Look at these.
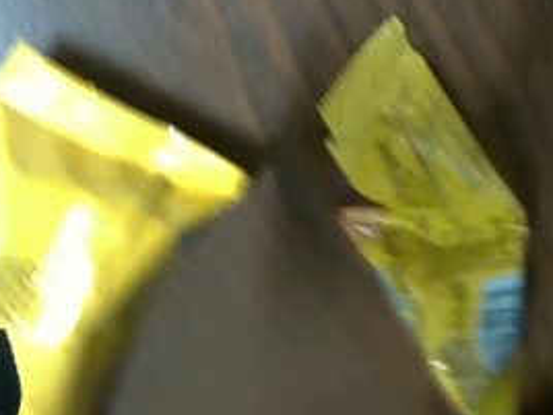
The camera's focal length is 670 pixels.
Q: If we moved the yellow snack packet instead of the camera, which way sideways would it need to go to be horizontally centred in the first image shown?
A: left
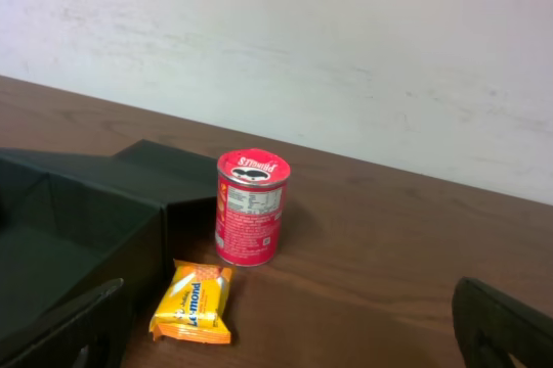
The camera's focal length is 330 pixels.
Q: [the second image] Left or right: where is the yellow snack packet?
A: left
